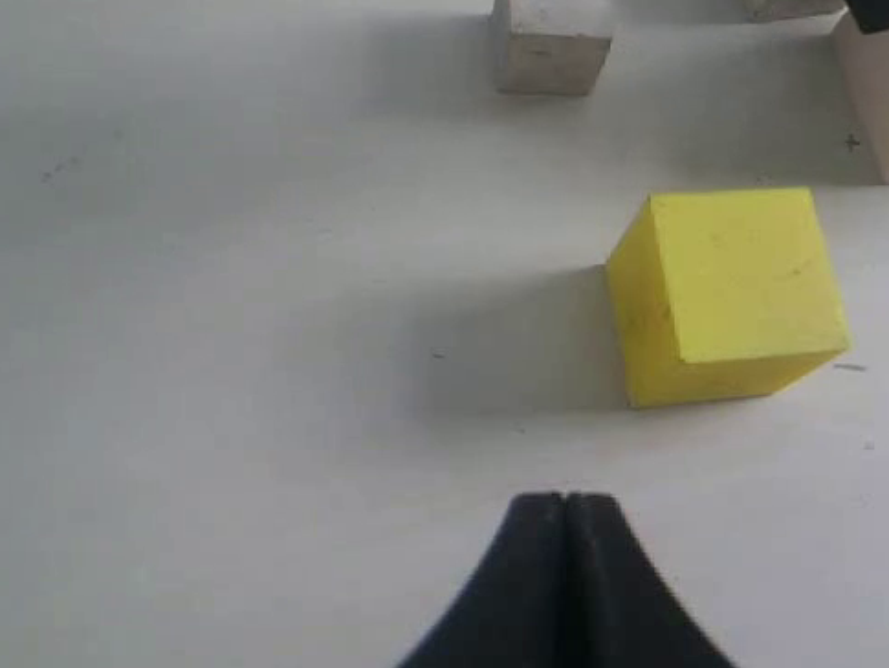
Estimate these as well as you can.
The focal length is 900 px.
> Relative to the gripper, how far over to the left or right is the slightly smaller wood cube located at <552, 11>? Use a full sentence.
The lateral shift required before the jaws line up with the slightly smaller wood cube located at <552, 11> is 0.2 in left.
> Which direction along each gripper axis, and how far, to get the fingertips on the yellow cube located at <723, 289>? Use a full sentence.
The gripper should go 2.0 in right, 0.8 in down and 6.9 in forward.
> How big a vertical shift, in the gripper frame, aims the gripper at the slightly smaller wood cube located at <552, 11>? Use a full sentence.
Looking through the wrist camera, the vertical separation between the gripper's forward line and the slightly smaller wood cube located at <552, 11> is 2.4 in up.
